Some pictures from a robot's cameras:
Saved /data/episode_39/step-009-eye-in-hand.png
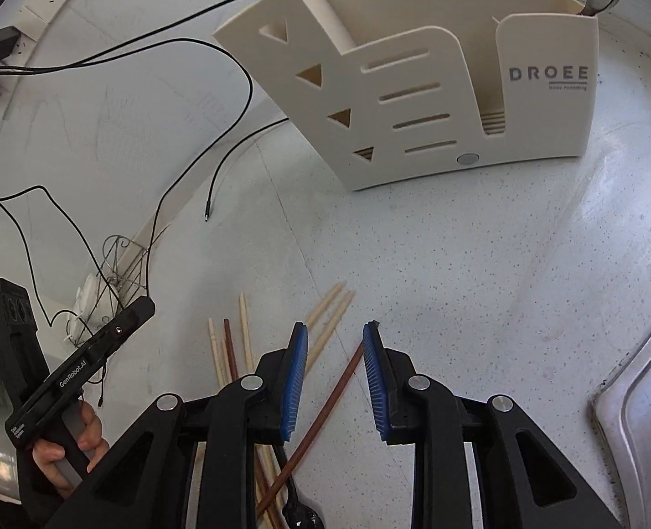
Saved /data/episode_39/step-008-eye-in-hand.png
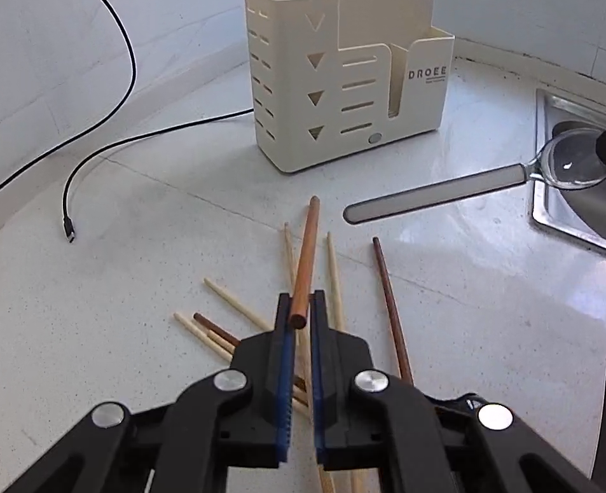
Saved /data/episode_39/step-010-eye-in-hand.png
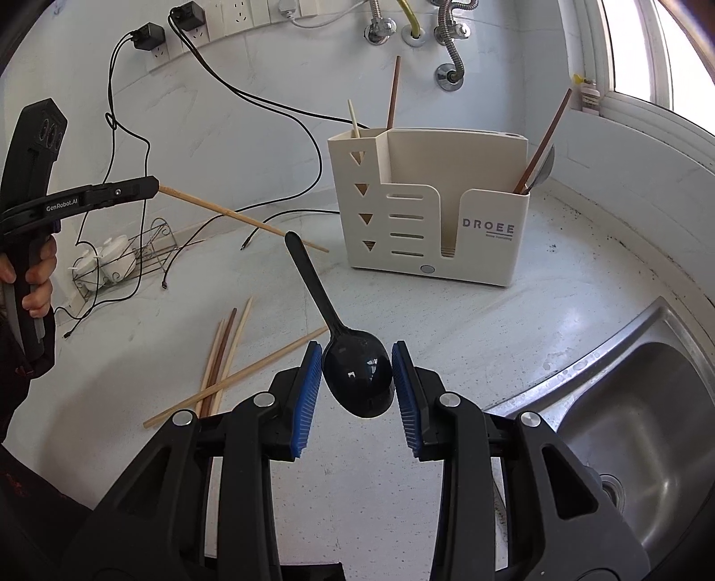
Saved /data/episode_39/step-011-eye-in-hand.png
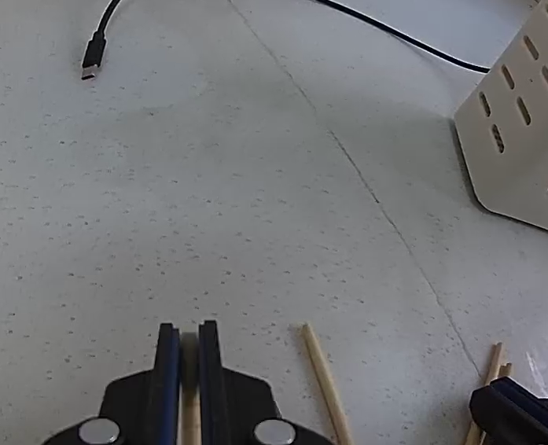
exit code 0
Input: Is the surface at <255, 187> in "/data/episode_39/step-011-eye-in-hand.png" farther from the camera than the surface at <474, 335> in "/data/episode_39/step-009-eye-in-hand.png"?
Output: yes
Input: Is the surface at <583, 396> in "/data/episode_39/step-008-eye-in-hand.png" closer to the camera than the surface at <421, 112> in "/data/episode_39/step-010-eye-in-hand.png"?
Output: yes
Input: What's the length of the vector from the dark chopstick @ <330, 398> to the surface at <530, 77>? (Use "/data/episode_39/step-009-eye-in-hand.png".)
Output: about 23.8 cm
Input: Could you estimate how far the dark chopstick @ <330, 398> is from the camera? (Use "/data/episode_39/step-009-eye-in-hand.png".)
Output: about 17.5 cm
